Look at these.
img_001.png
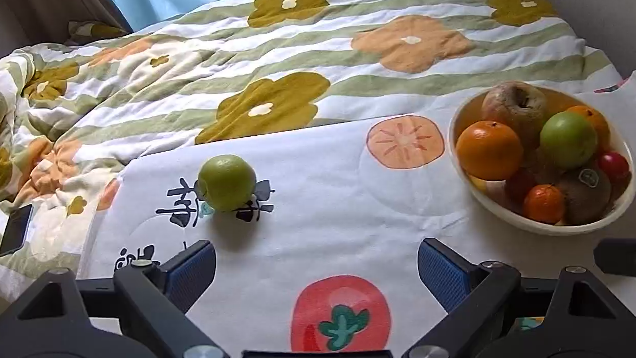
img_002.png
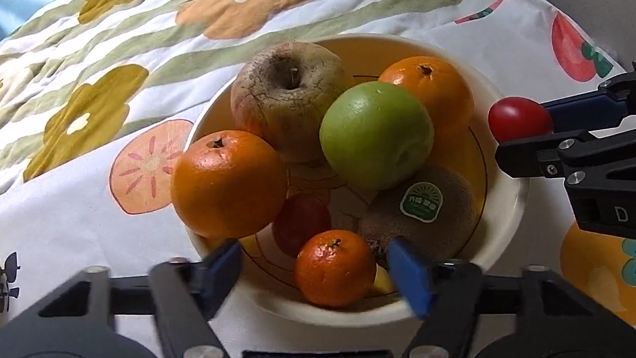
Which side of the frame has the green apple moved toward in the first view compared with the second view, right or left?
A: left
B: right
A
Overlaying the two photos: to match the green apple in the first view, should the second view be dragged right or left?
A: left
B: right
A
